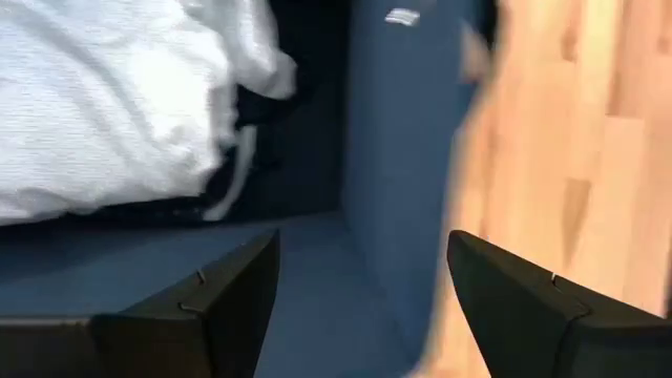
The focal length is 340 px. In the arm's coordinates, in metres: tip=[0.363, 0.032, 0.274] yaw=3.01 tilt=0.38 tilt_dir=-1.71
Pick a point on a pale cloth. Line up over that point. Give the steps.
Pale cloth: at (105, 105)
Spot straight below the gripper: (351, 222)
Gap right in the image ≈ -0.181 m
Gap up in the image ≈ 0.089 m
Image right, in the arm's axes = (cos(yaw), sin(yaw)) = (cos(3.01), sin(3.01)) = (-0.991, 0.131)
Image up, in the arm's axes = (-sin(yaw), cos(yaw)) = (-0.131, -0.991)
Move = gap right × image right + gap up × image up = -0.181 × (-0.991, 0.131) + 0.089 × (-0.131, -0.991) = (0.168, -0.112) m
Goal = tip + move = (0.363, 0.032) + (0.168, -0.112) = (0.531, -0.080) m
Length of the move = √(0.168² + (-0.112)²) = 0.202 m
Lined up already (within 0.02 m)? 0.202 ≥ 0.02, so no
